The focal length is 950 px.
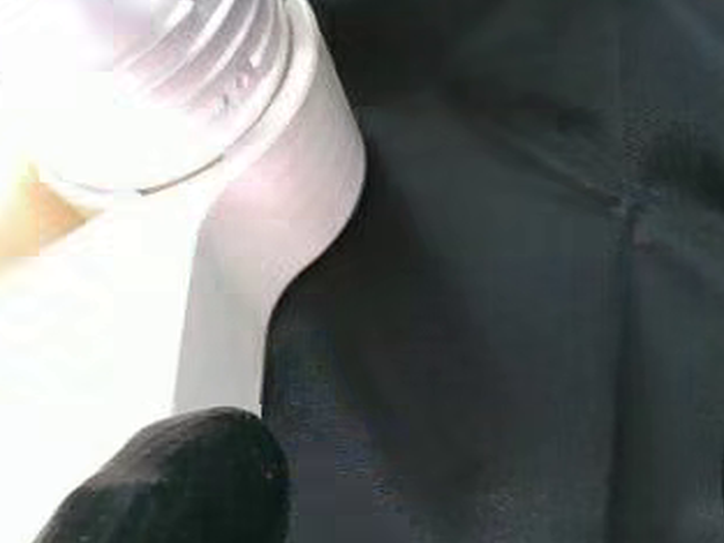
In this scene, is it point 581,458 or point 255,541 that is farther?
point 581,458

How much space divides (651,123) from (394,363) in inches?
2.64

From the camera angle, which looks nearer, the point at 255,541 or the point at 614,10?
the point at 255,541

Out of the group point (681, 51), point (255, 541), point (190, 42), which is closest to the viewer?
point (255, 541)

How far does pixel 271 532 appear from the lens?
97mm

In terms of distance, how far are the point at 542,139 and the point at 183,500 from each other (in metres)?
0.128

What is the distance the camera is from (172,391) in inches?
5.52

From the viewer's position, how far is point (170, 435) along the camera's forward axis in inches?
3.48

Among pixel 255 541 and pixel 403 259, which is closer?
pixel 255 541

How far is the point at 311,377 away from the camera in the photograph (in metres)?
0.171

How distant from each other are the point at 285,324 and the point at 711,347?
77 mm

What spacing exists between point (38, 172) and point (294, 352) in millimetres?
56

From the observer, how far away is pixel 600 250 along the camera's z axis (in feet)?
0.552

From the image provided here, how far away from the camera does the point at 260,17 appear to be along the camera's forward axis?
0.152 meters

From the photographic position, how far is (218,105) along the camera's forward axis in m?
0.153

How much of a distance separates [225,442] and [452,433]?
7.1 cm

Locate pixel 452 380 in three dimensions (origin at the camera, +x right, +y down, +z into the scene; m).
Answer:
(0.015, 0.019, 0.161)

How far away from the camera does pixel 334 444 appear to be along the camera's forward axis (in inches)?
6.35

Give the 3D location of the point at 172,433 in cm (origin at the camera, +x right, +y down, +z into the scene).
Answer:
(-1.8, 1.5, 8.9)

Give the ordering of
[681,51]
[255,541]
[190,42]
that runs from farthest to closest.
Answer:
[681,51] → [190,42] → [255,541]

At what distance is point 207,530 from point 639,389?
9.2 centimetres

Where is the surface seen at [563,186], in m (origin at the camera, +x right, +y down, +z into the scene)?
(0.038, -0.016, 0.179)

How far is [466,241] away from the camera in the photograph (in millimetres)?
178
